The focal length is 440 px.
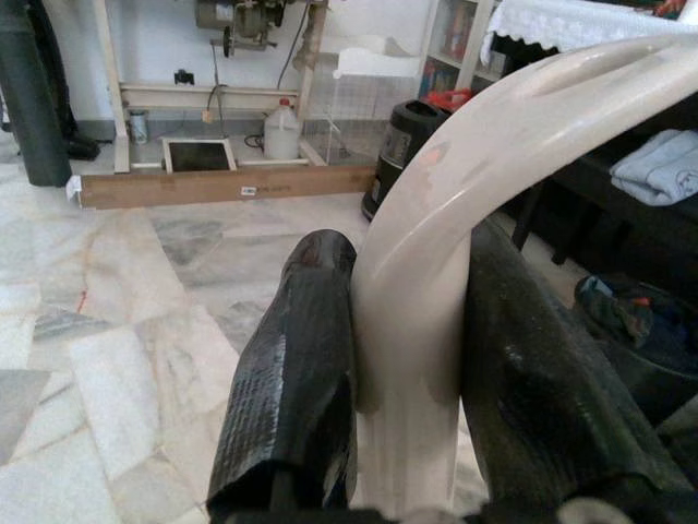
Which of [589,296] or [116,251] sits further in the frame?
[116,251]

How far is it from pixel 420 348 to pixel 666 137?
3.840ft

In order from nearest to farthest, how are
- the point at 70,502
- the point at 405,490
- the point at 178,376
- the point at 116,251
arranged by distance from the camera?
1. the point at 405,490
2. the point at 70,502
3. the point at 178,376
4. the point at 116,251

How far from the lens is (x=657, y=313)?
916 millimetres

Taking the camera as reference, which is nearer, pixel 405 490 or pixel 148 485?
pixel 405 490

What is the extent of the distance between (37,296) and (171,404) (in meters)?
0.484

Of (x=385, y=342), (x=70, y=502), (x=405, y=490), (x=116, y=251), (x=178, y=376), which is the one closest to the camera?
(x=385, y=342)

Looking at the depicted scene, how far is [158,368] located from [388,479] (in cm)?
96.8

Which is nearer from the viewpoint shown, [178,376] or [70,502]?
[70,502]

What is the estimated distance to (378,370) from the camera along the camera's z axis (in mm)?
73

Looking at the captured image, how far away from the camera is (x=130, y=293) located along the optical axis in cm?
111.6

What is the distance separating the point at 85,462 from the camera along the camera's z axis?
30.01 inches

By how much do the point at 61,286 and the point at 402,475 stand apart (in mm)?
1250

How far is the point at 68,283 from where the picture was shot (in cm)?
111.1

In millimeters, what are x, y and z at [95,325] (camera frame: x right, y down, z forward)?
(-584, 170, 1010)

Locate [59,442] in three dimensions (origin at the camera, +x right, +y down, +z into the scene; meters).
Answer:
(-0.517, 0.341, 0.784)

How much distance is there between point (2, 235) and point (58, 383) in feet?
2.012

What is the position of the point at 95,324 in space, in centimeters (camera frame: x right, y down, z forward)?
(-58.6, 16.8, 101.3)

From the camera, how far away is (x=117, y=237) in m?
1.297

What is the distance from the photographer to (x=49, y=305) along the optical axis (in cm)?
104.4

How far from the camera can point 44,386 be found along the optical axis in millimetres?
868

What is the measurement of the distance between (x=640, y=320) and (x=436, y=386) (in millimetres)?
1006

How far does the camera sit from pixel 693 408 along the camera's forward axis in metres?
0.884
